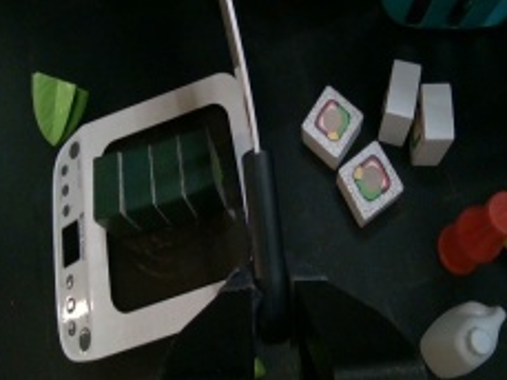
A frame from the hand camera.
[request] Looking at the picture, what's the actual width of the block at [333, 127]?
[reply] 4 centimetres.
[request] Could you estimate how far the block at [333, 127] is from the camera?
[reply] 27 centimetres.
